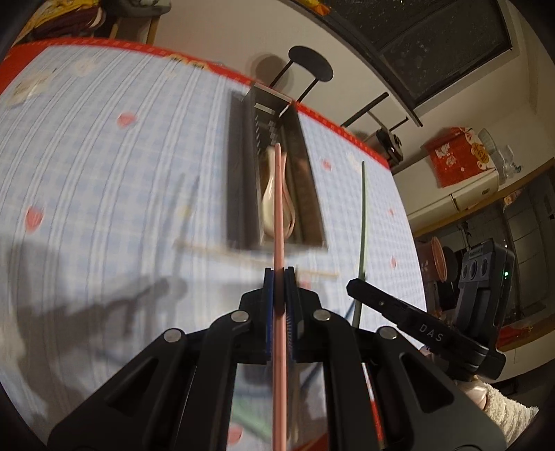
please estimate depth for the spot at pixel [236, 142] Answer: 0.289 m.
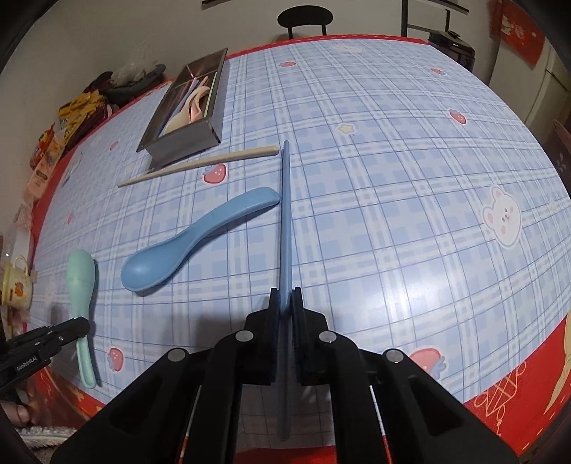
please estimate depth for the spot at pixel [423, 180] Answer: 0.154 m.
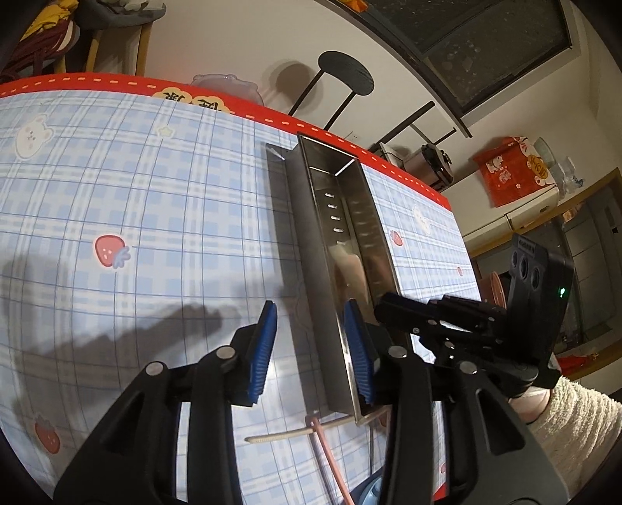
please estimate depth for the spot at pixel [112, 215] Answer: 0.134 m.
